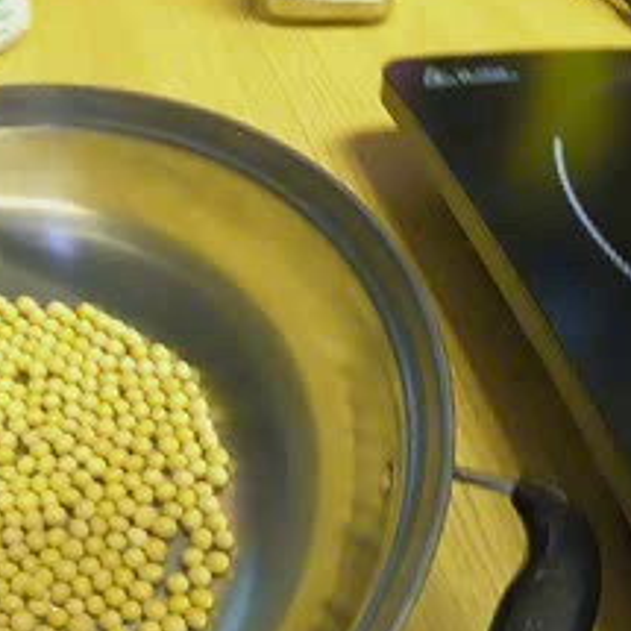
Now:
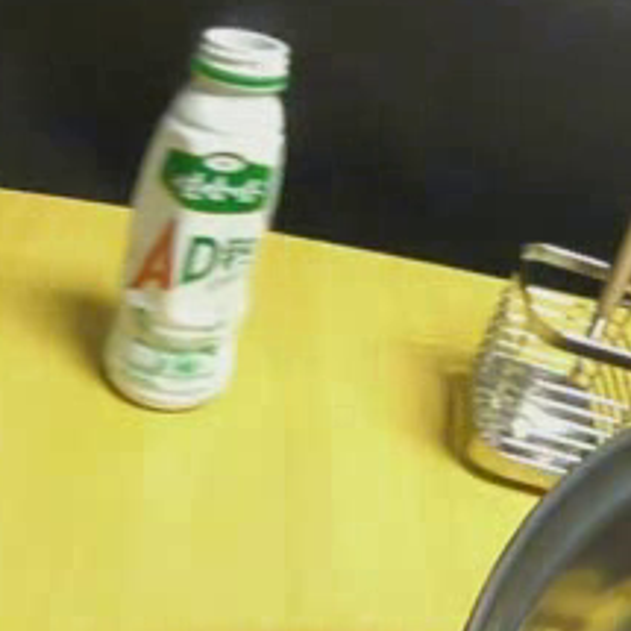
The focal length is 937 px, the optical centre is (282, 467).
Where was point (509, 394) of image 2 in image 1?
out of view
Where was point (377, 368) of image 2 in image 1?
out of view
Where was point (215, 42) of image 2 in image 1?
out of view
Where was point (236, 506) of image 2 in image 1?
hidden
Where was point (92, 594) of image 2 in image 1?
out of view
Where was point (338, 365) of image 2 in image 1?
out of view
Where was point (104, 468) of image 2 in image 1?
out of view
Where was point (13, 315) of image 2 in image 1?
out of view
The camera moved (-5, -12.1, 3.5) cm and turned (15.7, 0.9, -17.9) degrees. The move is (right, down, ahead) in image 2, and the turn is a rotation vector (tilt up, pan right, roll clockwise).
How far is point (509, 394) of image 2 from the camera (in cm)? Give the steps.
In image 1: out of view, so can't triangulate
Depth by eye ≈ 48.4 cm
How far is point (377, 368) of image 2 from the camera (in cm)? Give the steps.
In image 1: out of view, so can't triangulate
Depth by eye ≈ 54.5 cm
